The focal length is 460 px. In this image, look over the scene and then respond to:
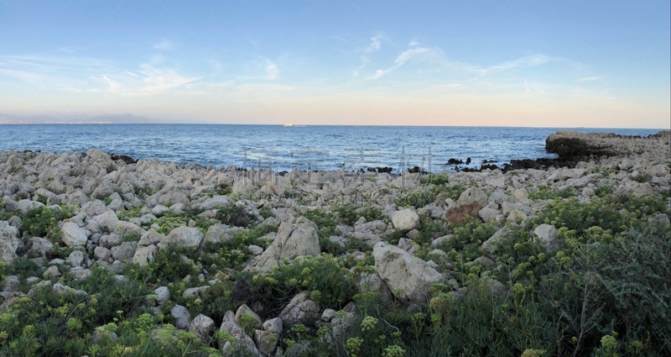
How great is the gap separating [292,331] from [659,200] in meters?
7.34

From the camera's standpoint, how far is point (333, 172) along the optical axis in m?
18.1

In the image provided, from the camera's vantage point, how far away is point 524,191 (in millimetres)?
10211

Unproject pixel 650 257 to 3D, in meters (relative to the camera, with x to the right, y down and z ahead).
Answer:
(2.82, 0.71, 4.10)

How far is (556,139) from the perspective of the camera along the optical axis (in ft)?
150

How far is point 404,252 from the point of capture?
5.14 m

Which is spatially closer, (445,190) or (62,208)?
(62,208)

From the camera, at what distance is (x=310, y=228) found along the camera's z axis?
6691 mm

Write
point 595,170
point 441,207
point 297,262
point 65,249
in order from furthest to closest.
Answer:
1. point 595,170
2. point 441,207
3. point 65,249
4. point 297,262

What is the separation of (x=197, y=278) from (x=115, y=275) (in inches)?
39.0

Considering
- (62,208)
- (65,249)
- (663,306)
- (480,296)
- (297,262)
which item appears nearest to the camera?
(663,306)

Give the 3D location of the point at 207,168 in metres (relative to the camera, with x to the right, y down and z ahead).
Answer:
(-5.55, -0.44, 19.88)

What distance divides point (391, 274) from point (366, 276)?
0.28m

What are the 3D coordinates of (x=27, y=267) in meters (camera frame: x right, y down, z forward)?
(-3.99, 1.15, 5.93)

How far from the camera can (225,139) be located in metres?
63.6

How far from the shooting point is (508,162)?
30.3m

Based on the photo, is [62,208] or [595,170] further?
[595,170]

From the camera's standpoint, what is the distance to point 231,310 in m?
4.74

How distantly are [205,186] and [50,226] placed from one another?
524 cm

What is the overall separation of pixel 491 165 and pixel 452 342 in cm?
2234

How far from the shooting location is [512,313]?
4.03 metres

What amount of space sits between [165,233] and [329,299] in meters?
3.76
